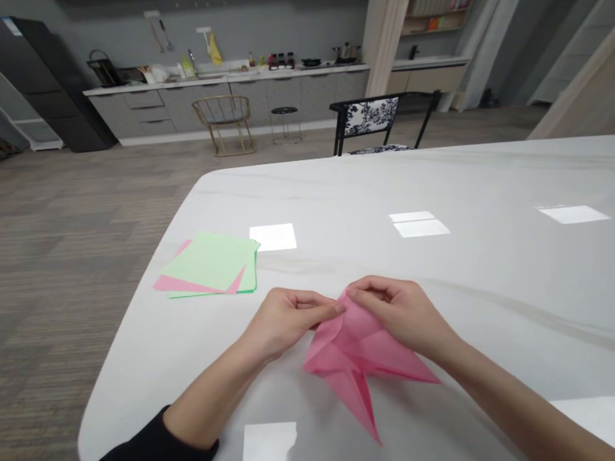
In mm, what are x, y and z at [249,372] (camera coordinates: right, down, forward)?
(-56, 179, 237)

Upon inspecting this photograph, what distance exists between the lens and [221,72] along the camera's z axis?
2851 mm

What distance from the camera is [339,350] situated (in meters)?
0.301

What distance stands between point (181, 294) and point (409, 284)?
0.345 m

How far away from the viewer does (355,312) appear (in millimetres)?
303

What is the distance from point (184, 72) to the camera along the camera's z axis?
112.24 inches

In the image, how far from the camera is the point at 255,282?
41.9cm

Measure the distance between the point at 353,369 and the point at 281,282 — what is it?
175 millimetres

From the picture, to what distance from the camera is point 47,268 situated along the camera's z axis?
1.361 meters

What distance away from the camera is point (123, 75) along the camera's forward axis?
2749 mm

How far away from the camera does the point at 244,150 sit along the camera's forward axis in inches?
110.71

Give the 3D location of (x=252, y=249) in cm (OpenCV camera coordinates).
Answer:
(-10.9, 4.8, 47.9)

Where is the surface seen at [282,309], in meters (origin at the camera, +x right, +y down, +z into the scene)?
(-0.029, 0.113, 0.273)

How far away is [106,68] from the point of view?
2582 mm
